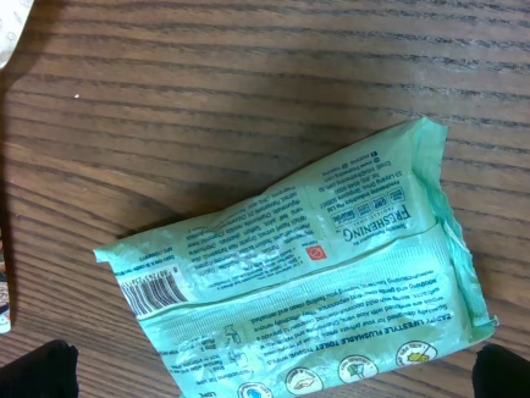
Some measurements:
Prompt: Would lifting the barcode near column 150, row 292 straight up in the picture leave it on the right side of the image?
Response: no

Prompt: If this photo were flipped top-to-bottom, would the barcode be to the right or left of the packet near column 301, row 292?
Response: left

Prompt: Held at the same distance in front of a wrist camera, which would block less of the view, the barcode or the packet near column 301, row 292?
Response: the barcode

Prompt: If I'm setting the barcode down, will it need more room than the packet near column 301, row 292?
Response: no

